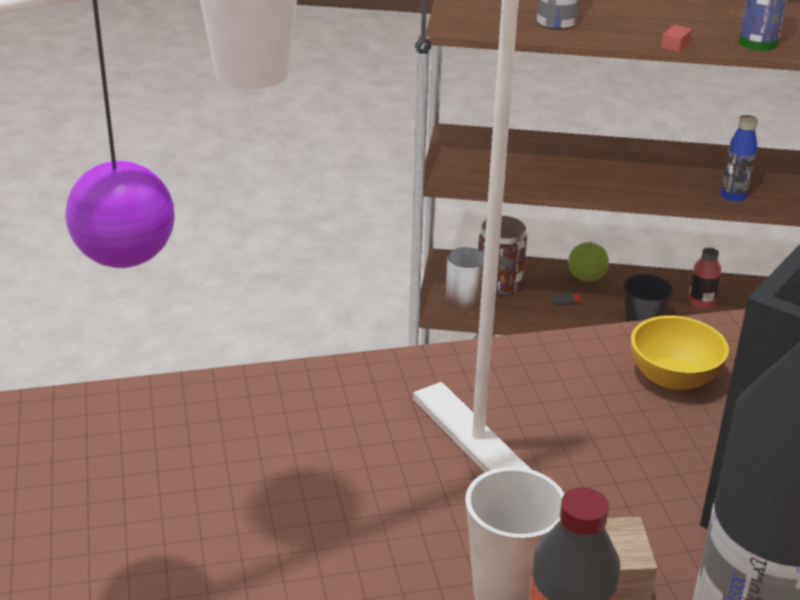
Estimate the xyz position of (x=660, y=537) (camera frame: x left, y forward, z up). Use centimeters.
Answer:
(-20.6, 100.1, -18.8)

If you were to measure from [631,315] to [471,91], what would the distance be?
166.2 cm

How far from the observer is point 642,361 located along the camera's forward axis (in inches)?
44.86

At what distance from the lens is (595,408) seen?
113.5 cm

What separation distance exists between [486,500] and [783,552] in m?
0.237

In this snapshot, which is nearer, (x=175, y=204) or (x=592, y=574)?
(x=592, y=574)

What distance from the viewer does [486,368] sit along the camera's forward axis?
103.5 cm

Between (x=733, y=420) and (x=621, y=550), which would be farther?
(x=621, y=550)

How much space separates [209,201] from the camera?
10.444 ft

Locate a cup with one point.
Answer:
(513,513)

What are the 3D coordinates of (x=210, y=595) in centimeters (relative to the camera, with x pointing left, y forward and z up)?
(14.1, 94.1, -22.0)

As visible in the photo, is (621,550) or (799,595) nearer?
(799,595)

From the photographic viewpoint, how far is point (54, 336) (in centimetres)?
269.1

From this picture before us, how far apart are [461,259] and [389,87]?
1567mm

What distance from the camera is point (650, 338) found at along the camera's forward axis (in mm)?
1191

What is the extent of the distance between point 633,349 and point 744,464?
1.320 feet

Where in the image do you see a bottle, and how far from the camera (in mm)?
(577,552), 797 mm

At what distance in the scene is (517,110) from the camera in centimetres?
366.1

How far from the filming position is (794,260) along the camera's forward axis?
3.062ft
